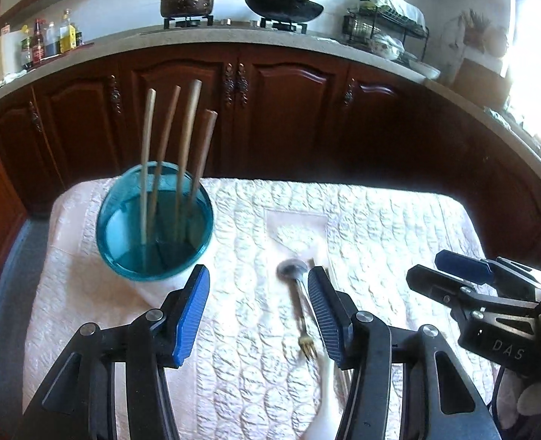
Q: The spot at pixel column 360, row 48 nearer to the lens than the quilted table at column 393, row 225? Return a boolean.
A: False
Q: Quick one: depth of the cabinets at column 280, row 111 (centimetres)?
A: Around 78.6 cm.
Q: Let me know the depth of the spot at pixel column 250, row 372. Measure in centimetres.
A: Around 22.2 cm.
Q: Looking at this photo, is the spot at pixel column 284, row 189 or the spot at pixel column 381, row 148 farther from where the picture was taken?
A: The spot at pixel column 381, row 148.
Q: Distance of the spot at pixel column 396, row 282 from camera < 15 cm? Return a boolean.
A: False
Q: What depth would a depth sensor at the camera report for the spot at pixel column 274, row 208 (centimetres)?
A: Around 35.8 cm.
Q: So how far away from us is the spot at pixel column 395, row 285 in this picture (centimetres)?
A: Around 32.8 cm.
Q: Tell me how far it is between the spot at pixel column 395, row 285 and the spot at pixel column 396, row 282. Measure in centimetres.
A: Around 0.8 cm.
